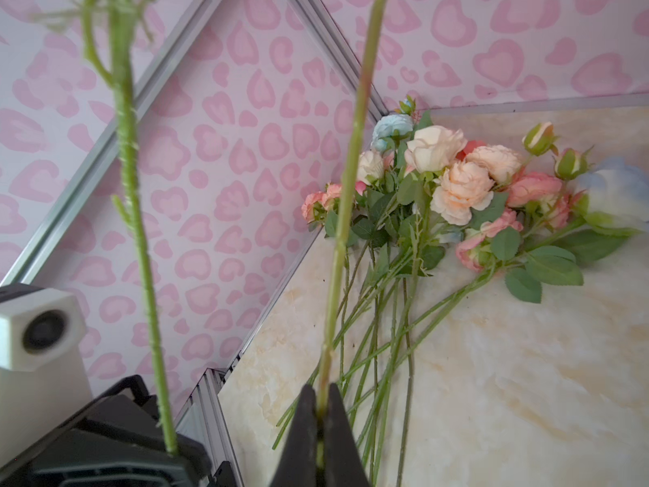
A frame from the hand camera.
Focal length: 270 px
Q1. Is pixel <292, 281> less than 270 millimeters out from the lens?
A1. no

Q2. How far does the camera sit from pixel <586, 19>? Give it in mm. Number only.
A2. 323

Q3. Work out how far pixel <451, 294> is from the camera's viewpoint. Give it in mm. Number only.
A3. 351

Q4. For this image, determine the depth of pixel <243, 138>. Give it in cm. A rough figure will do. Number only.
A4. 56

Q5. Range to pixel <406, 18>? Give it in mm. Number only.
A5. 453

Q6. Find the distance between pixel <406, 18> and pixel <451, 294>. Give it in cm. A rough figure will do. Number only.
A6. 42

